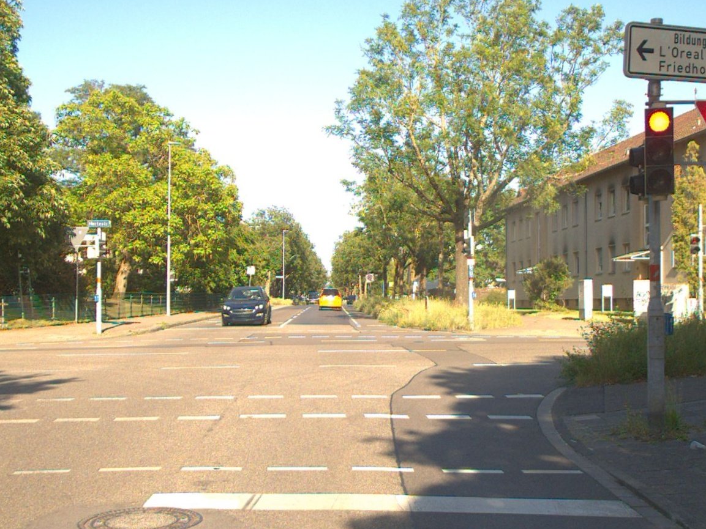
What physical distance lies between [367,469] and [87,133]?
47729 mm

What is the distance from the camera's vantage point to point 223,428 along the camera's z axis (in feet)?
33.8

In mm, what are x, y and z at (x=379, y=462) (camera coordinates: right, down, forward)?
(225, 1612, 8403)

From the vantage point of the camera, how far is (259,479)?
7679 mm

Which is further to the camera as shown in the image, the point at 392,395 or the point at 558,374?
the point at 558,374

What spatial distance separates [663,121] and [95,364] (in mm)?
43230

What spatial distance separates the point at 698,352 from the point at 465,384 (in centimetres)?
341

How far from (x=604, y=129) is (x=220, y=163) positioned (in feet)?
97.0

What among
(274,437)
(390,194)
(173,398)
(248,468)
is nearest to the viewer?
(248,468)

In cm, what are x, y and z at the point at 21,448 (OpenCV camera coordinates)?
(-312, 165, 930)

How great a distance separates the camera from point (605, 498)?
7.14m

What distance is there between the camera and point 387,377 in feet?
51.8

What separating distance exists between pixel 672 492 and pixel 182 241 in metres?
49.0

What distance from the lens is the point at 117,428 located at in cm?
1048

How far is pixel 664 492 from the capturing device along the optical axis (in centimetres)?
726

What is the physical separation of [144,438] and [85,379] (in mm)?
6854

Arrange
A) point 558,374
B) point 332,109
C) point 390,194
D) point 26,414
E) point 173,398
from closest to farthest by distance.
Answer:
point 26,414 < point 173,398 < point 558,374 < point 332,109 < point 390,194

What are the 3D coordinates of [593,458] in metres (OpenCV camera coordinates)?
(2.14, 1.65, 8.73)

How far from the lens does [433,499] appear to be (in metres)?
7.04

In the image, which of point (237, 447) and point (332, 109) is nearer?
point (237, 447)

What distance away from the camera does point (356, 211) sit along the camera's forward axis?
2913 inches

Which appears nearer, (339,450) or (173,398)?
(339,450)

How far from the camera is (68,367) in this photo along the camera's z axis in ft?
62.3
